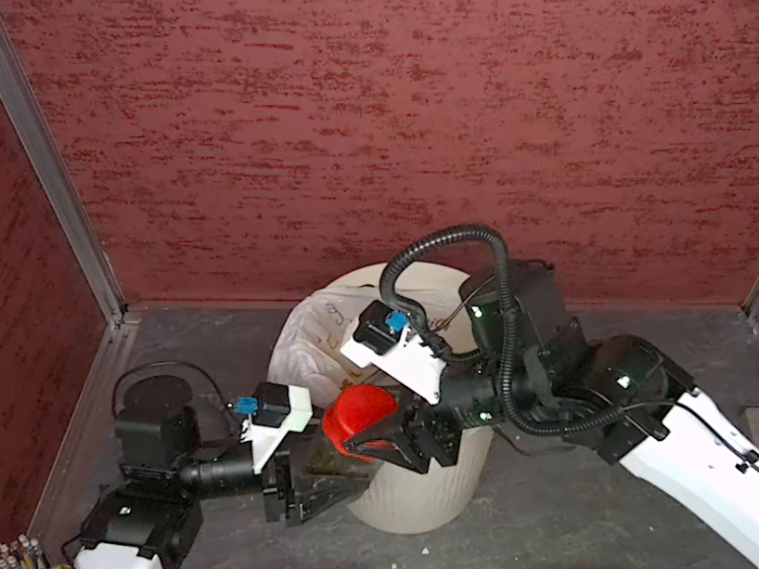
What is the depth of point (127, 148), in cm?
102.6
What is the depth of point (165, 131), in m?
1.000
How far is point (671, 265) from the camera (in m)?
1.194
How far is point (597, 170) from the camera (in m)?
1.042
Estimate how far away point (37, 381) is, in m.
1.022
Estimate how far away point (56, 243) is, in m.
1.088
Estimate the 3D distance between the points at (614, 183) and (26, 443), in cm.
99.0
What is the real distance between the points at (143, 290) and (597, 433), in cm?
103.0
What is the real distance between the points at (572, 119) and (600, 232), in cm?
22.3
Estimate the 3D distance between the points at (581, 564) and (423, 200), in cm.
60.6
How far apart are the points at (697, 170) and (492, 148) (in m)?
0.326
